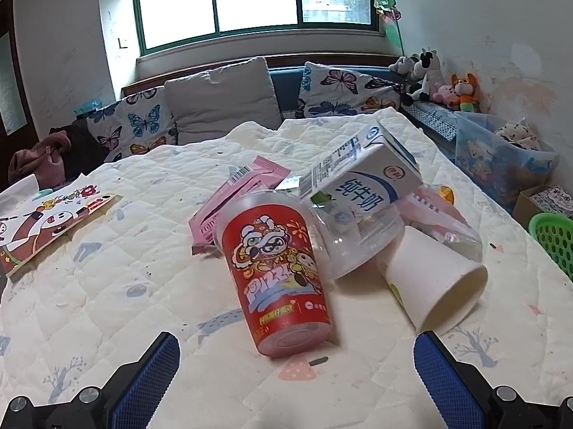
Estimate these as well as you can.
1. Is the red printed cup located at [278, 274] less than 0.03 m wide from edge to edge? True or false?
false
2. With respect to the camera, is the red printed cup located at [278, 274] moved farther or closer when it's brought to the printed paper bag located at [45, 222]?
farther
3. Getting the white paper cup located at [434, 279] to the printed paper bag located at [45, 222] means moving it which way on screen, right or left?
left
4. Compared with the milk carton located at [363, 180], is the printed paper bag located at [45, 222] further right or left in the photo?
left
